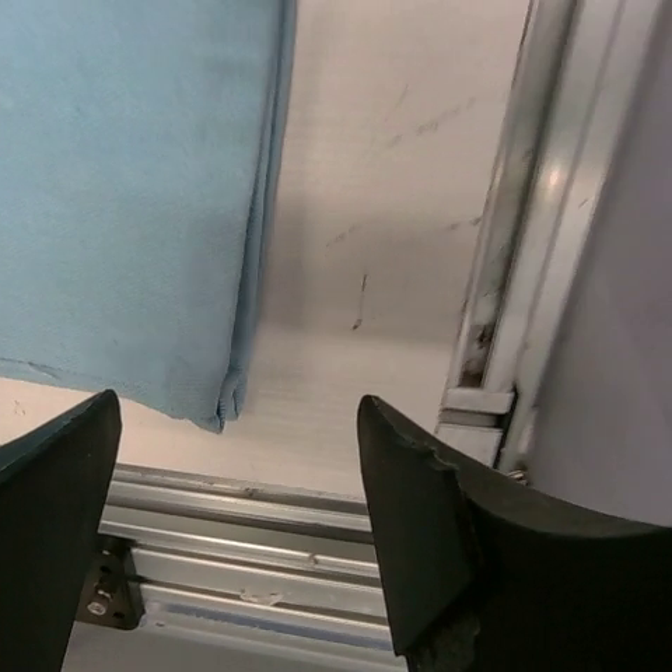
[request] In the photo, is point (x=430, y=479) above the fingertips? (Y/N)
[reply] N.
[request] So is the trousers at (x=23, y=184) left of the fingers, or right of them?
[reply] Easy: left.
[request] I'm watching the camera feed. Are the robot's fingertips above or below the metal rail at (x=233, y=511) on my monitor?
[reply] The robot's fingertips appear above the metal rail at (x=233, y=511) in the image.
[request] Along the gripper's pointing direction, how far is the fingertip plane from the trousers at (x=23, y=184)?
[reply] About 0.06 m.
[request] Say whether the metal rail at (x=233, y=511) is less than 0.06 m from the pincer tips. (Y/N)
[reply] N.
